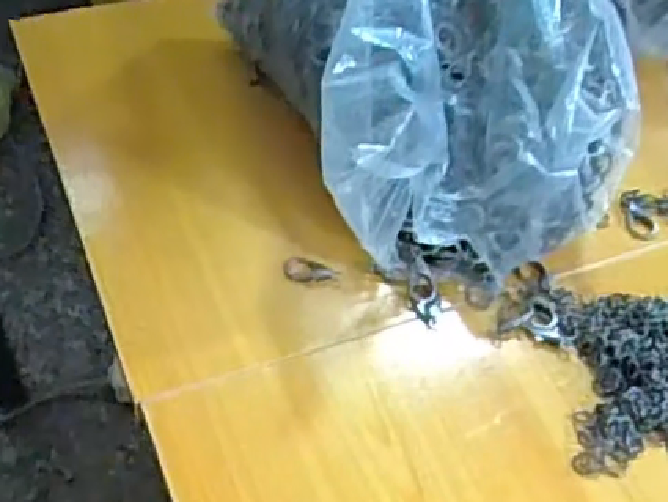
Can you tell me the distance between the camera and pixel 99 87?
527mm

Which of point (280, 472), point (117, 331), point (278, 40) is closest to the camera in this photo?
point (280, 472)

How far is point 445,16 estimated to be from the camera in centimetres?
46.8

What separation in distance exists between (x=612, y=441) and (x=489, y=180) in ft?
0.447

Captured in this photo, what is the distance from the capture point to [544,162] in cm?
43.9

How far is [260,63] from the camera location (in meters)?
0.528

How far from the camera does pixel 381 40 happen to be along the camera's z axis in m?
0.431

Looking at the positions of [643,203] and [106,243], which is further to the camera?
[643,203]

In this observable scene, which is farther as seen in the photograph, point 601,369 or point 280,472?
point 601,369

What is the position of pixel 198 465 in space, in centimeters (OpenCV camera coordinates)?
(-5.6, 8.9, 37.2)

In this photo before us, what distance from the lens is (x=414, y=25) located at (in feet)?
1.448

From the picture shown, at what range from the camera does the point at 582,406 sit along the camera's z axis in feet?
1.339

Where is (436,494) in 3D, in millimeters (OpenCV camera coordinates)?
(42, 101, 375)

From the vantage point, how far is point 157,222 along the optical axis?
45.5 cm

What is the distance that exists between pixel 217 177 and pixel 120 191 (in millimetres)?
54

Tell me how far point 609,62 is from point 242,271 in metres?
0.205

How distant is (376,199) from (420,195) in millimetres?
27

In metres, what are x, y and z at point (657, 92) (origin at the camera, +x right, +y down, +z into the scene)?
(0.203, -0.099, 0.574)

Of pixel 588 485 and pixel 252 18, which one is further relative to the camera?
pixel 252 18

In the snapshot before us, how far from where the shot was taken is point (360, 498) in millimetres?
371

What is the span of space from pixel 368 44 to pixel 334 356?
147 mm

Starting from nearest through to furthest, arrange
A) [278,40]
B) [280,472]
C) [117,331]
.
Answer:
1. [280,472]
2. [117,331]
3. [278,40]

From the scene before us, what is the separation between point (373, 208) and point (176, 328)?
0.106m
